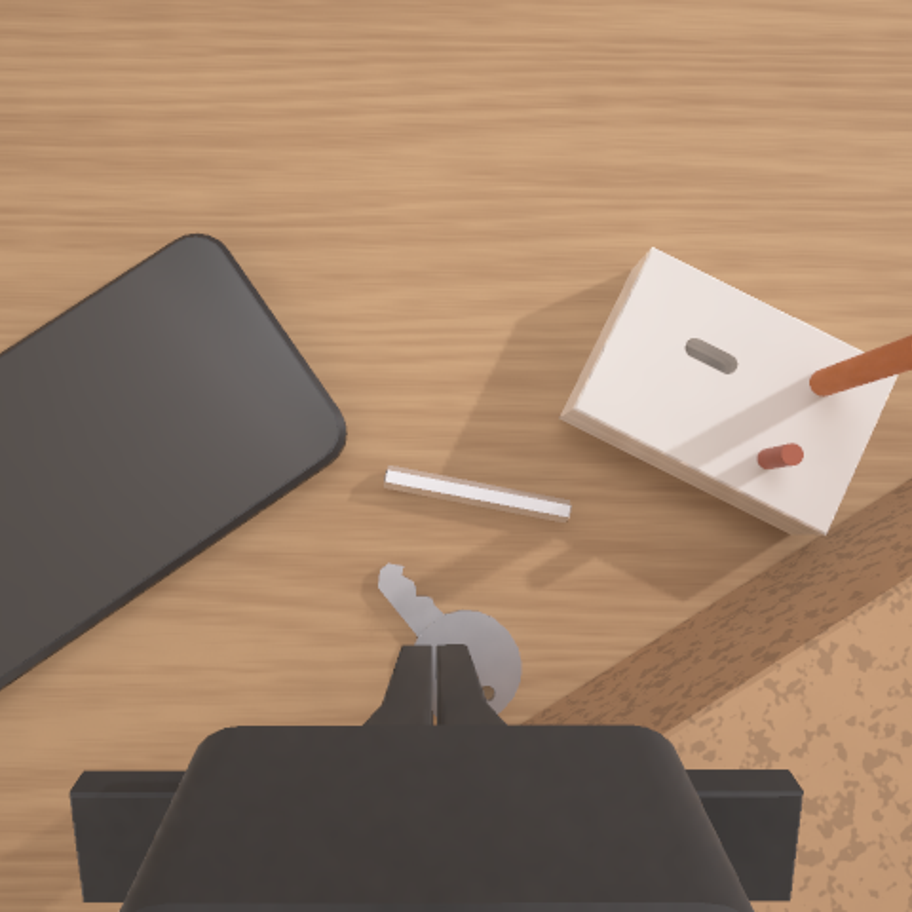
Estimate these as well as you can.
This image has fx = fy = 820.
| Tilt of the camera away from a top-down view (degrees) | 6 |
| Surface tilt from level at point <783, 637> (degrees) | 90 |
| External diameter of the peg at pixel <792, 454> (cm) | 0.5 |
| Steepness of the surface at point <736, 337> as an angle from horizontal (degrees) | 0 |
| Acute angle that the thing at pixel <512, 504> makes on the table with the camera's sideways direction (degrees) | 11 |
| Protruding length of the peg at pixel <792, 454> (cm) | 1.3 |
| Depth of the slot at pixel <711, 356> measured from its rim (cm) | 0.8 |
